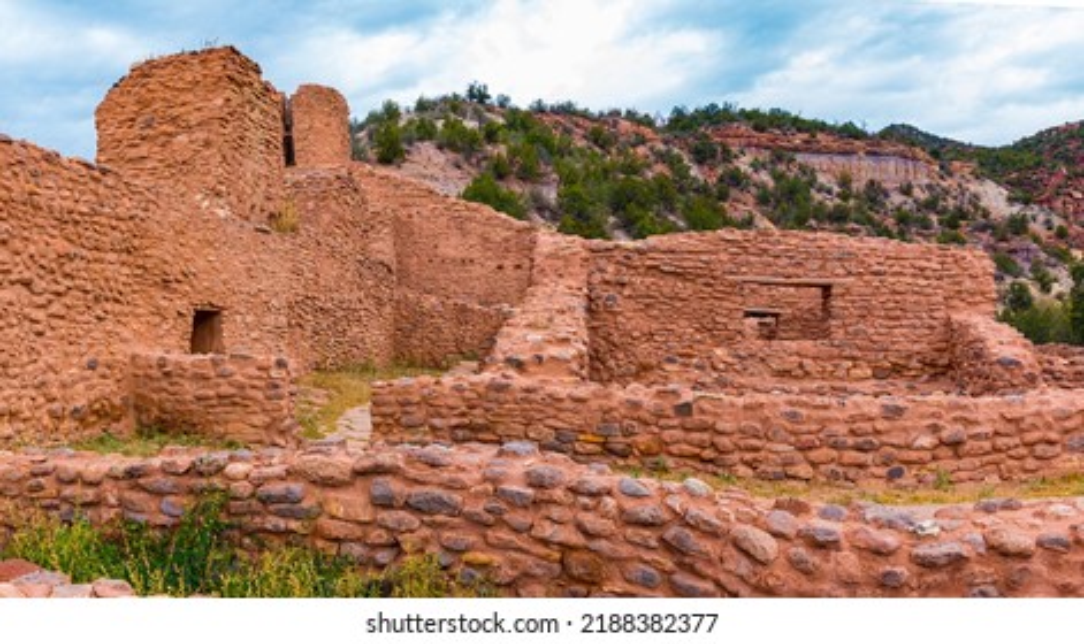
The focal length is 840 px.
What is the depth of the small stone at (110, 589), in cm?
323.1
